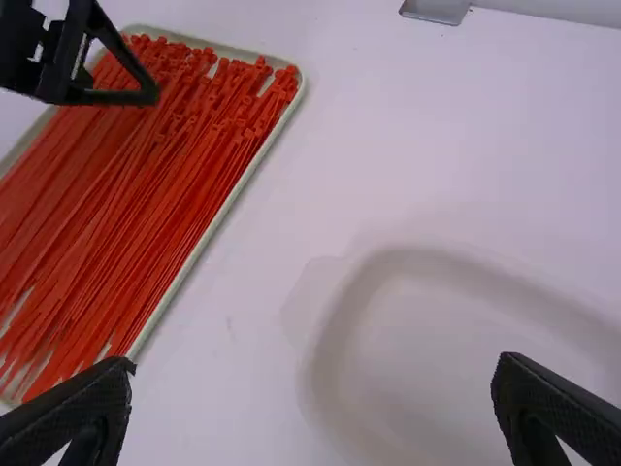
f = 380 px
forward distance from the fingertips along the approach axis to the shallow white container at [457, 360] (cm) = 11.8
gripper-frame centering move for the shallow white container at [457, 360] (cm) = right by 9.4 / down by 10.8
